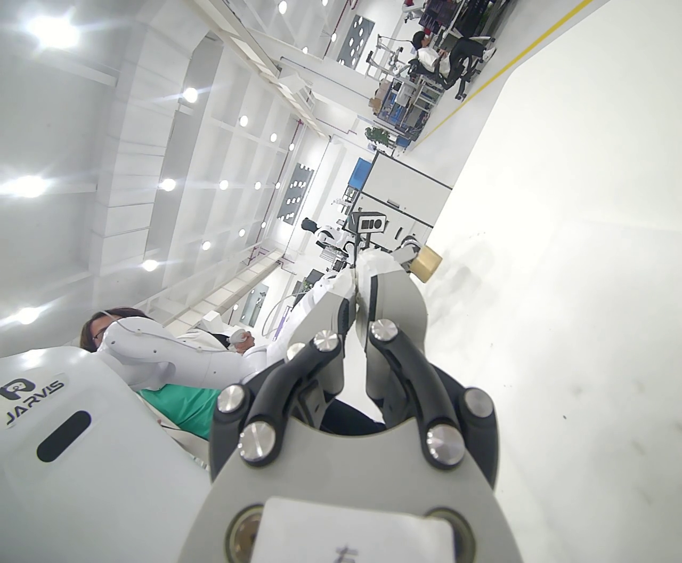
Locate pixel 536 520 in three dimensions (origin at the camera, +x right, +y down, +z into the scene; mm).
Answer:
(130, 167, 151)

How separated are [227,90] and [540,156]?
4939 mm

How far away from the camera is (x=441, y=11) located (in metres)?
3.810

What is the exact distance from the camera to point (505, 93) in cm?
50.7

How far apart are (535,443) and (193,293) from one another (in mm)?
6098

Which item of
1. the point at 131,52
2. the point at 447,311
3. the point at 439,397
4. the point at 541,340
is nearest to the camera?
the point at 439,397

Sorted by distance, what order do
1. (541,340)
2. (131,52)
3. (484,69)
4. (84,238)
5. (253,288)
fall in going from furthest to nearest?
(253,288)
(484,69)
(84,238)
(131,52)
(541,340)

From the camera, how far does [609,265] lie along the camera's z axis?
17.8 cm

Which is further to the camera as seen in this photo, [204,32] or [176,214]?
[176,214]

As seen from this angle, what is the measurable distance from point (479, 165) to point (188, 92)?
4.222 metres

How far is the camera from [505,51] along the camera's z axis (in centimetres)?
303.4

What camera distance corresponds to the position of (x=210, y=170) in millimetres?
4336

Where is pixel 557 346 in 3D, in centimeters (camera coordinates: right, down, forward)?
(17.2, 6.1, 19.5)

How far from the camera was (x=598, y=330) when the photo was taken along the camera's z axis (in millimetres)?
168

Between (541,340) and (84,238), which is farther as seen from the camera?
(84,238)

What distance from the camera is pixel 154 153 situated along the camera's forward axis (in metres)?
3.187

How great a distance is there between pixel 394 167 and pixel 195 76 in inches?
123.47

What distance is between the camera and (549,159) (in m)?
0.294

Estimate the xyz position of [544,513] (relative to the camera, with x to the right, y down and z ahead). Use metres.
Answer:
(0.133, 0.159, 0.148)

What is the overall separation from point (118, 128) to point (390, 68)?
5.280m

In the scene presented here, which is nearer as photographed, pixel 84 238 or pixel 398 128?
pixel 84 238

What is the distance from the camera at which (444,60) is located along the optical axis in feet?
13.627

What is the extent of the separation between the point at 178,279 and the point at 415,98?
6023mm
